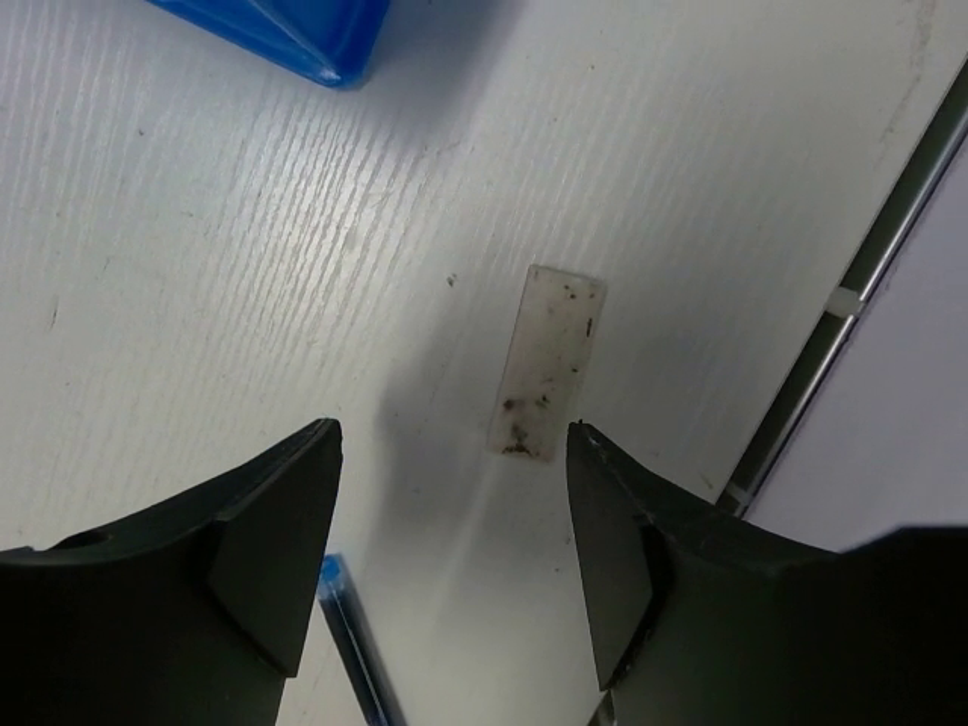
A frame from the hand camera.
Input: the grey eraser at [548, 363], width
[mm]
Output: Probably around 23 mm.
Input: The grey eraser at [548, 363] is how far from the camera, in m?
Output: 0.171 m.
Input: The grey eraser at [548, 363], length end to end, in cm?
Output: Roughly 5.6 cm at its longest.
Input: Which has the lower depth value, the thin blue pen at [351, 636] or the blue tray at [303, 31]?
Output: Looks like the blue tray.
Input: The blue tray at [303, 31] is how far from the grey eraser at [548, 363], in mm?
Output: ~102 mm
